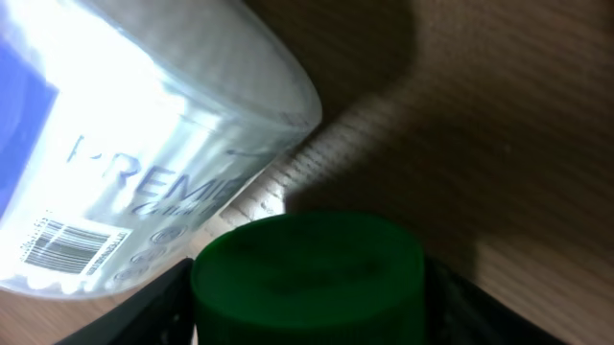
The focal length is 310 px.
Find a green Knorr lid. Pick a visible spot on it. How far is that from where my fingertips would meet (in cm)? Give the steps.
Where the fingertips would meet: pixel (303, 285), depth: about 9.5 cm
Green Knorr lid: pixel (308, 278), depth: about 8.2 cm
Ahead = object depth - fingertip depth = 8.2 - 9.5 = -1.3 cm
Right of the fingertips: about 0.1 cm
Down from the fingertips: about -0.7 cm
Total distance = sqrt(ahead^2 + right^2 + down^2) = sqrt((-1.3)^2 + 0.1^2 + (-0.7)^2) = 1.5 cm
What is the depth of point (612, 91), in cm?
8.8
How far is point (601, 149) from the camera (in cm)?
9.1
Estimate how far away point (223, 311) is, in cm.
7.2
